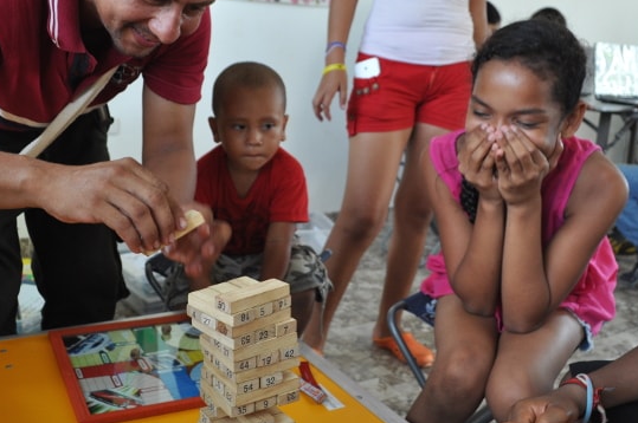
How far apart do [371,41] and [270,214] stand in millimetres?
670

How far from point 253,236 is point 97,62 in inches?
32.3

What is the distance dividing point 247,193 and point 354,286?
1.27 meters

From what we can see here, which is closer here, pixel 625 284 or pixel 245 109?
pixel 245 109

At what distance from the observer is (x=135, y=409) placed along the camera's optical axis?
1.17 m

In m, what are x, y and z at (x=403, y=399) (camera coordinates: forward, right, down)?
(2.19, 0.26, 0.58)

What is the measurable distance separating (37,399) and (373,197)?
125 cm

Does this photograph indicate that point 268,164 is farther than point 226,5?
No

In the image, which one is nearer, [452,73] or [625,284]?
[452,73]

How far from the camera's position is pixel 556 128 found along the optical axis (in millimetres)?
1502

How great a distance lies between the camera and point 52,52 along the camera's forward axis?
1.37m

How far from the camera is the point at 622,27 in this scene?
558cm

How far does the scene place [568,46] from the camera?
5.02 ft

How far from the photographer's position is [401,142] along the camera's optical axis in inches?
87.0

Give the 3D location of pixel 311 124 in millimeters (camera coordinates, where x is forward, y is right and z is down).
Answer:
(4116, -41, -508)

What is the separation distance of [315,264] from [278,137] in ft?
1.28

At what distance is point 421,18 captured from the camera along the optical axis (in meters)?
2.23

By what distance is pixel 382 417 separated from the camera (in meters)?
1.20

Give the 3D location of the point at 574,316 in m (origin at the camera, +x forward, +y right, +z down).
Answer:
(1.51, 0.55, 0.22)

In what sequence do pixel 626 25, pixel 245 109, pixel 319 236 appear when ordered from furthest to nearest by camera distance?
pixel 626 25 > pixel 319 236 > pixel 245 109

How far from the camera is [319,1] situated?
3.95 metres

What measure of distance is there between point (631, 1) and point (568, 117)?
4693 millimetres

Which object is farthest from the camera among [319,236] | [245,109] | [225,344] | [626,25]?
[626,25]
